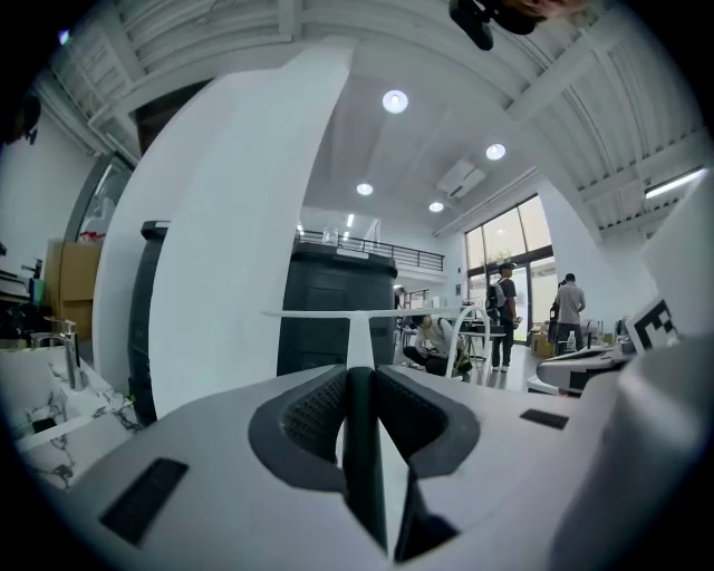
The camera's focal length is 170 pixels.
**Of pixel (459, 404) and pixel (485, 259), which sits deeper in the scene?**
Pixel (485, 259)

**For pixel (266, 288) and pixel (369, 291), whose distance to the camera is larger?**
Pixel (369, 291)

**How far does the camera sit from pixel (457, 216)?**
Approximately 5.58 m

**closer to camera: pixel (402, 215) or pixel (484, 289)?**
Pixel (484, 289)

**Pixel (484, 289) and pixel (266, 288): distance?**
Approximately 6.69 m

